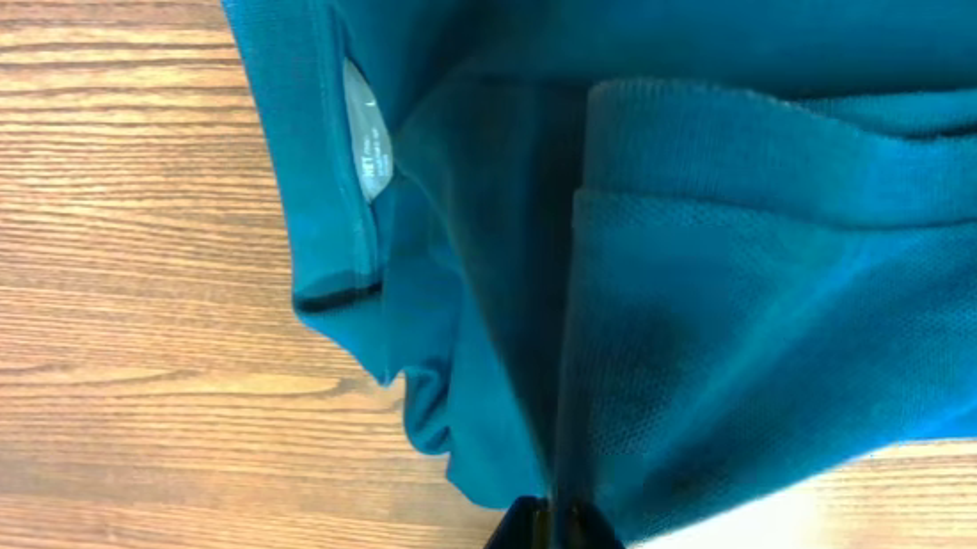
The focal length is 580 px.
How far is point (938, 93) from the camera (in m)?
0.189
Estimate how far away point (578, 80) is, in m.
0.187
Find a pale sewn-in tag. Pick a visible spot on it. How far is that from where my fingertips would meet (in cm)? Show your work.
Where the fingertips would meet: at (553, 525), depth ~ 9.5 cm
Pale sewn-in tag: at (366, 121), depth ~ 20.2 cm
Forward = object depth - fingertip depth = 20.2 - 9.5 = 10.7 cm
Right of the fingertips ~ -6.7 cm
Down from the fingertips ~ -10.4 cm
Distance = sqrt(forward**2 + right**2 + down**2) = sqrt(10.7**2 + (-6.7)**2 + (-10.4)**2) = 16.4 cm
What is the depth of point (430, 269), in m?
0.214
